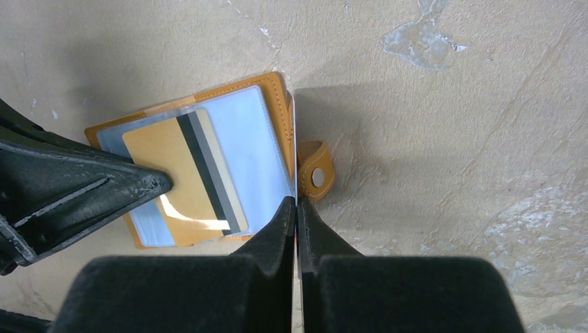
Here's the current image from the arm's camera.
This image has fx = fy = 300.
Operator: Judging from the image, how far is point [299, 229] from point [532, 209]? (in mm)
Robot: 128
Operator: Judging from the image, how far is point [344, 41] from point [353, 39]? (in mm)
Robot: 5
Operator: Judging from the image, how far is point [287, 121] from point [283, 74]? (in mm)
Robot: 26
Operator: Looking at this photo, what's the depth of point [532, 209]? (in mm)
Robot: 151
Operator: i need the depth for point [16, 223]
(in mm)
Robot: 158
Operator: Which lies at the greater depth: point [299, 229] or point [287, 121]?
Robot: point [287, 121]
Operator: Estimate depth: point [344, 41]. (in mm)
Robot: 154
